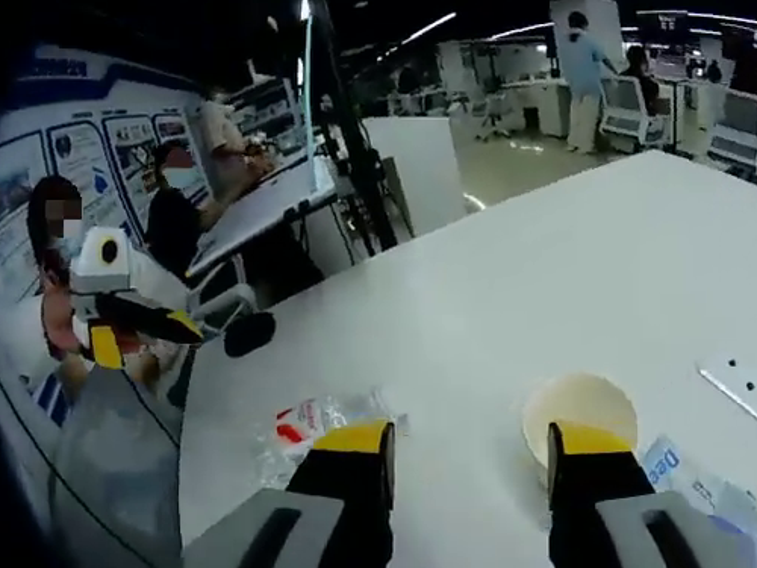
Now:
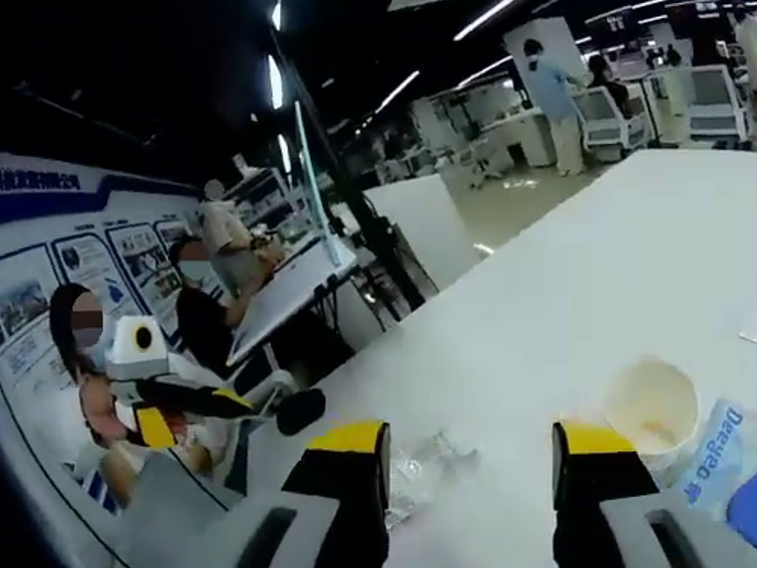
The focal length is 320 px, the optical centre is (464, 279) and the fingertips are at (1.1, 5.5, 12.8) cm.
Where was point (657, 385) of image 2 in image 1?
[598, 405]
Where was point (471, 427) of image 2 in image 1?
[406, 392]
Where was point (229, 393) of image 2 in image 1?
[182, 316]
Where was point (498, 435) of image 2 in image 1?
[432, 409]
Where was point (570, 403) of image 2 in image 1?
[511, 395]
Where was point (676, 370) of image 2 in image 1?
[621, 394]
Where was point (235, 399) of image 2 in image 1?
[187, 324]
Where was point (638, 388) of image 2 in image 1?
[577, 402]
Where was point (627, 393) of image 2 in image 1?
[566, 410]
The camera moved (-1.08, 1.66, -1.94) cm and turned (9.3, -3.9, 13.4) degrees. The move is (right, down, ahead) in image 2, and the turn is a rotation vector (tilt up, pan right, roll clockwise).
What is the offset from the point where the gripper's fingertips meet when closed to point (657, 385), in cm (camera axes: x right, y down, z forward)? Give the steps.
Same point in image 1: (598, 405)
Lens distortion: too large to triangulate
Depth ≈ 16.5 cm
Right of the camera ≈ 12.0 cm
Down from the camera ≈ 6.6 cm
From the fingertips = (right, down, depth) − fingertips = (12.0, 6.6, 16.5) − (1.1, 5.5, 12.8) = (10.9, 1.1, 3.7) cm
Between the fingers? no
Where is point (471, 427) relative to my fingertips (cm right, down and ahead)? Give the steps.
Same point in image 1: (406, 392)
Lens distortion: too large to triangulate
Depth ≈ 29.7 cm
Right of the camera ≈ 0.7 cm
Down from the camera ≈ 14.8 cm
From the fingertips = (right, down, depth) − fingertips = (0.7, 14.8, 29.7) − (1.1, 5.5, 12.8) = (-0.4, 9.3, 16.9) cm
Between the fingers? no
